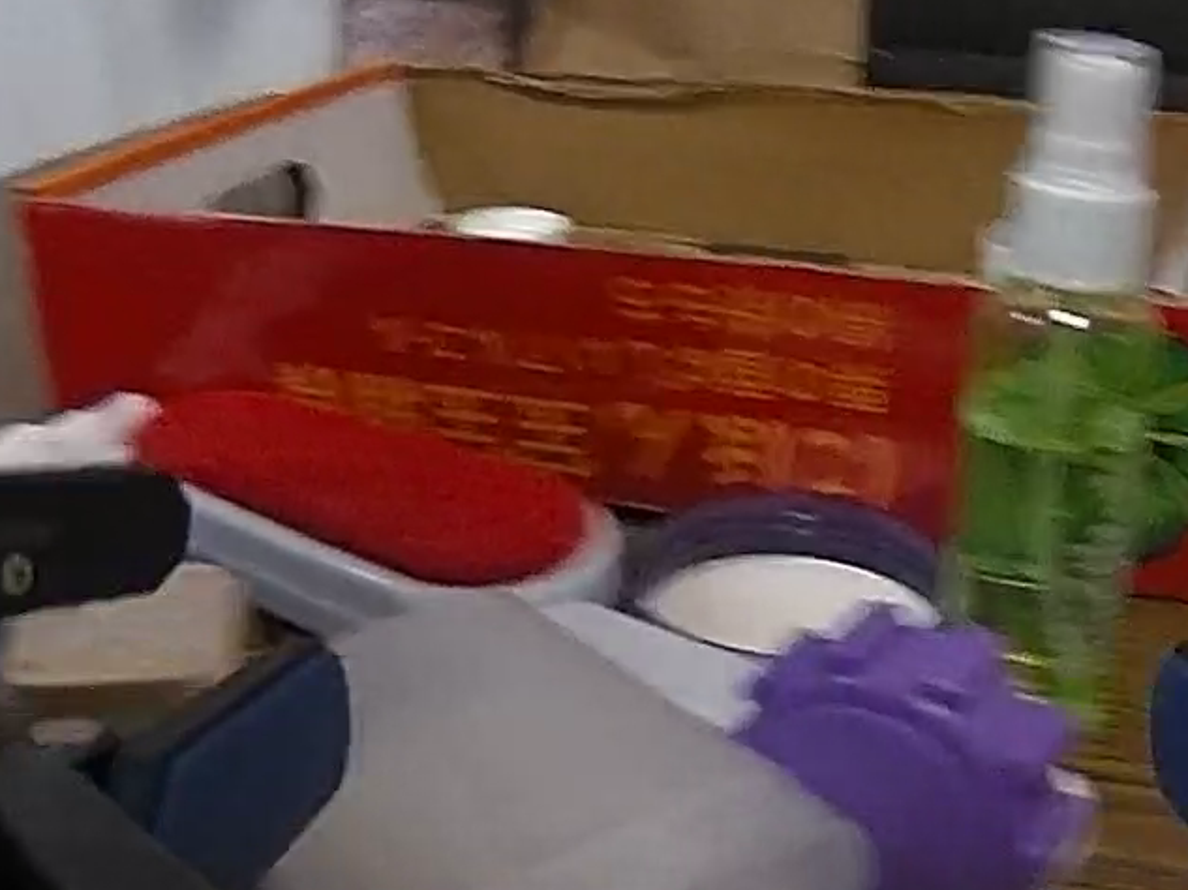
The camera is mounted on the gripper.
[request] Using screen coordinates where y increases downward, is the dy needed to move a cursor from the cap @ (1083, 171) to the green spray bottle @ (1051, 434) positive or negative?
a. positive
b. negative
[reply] a
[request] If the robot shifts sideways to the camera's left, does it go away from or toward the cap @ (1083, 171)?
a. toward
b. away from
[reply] b
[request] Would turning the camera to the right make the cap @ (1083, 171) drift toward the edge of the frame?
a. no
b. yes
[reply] a
